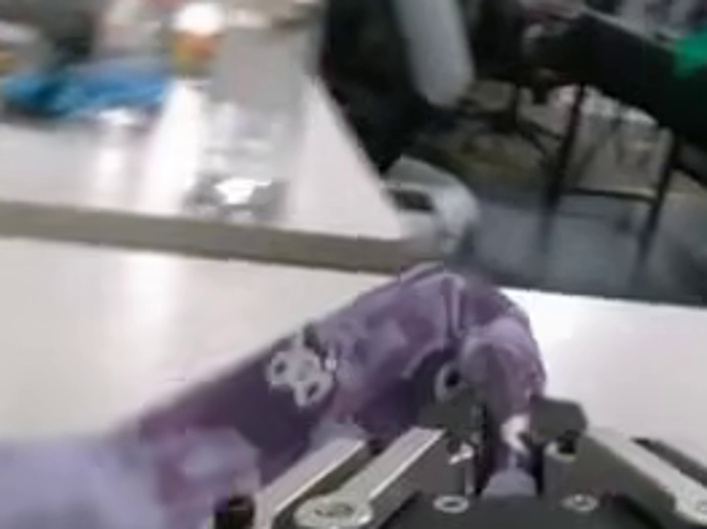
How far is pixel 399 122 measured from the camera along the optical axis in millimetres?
2419

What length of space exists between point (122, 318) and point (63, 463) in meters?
0.13

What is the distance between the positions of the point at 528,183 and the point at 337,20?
1171 mm

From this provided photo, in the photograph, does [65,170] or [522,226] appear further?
[522,226]

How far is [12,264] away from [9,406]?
0.13 m

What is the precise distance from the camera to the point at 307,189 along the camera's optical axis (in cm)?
68.7

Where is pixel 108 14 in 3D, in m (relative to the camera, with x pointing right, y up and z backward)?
(-0.193, 0.200, -0.718)

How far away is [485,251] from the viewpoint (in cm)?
288.7

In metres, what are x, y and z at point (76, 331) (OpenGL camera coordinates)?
(-0.130, -0.031, -0.440)

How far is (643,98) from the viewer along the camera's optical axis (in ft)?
8.81

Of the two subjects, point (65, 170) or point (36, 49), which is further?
point (36, 49)

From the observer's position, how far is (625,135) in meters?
4.41

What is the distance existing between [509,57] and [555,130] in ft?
1.93

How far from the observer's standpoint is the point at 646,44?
2.65 metres

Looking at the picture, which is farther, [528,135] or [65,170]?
[528,135]

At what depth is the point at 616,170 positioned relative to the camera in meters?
4.02

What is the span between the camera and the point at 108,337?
44.3 centimetres
